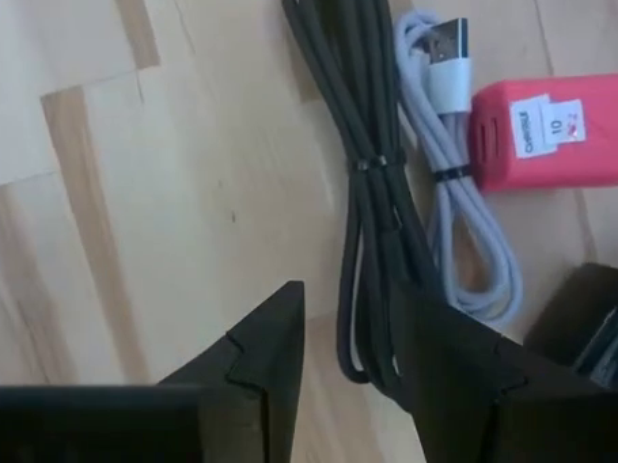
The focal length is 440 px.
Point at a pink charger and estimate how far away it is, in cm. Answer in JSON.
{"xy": [554, 125], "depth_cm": 12.4}
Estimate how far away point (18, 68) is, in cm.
15.1
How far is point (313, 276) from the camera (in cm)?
15.8
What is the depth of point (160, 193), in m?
0.155
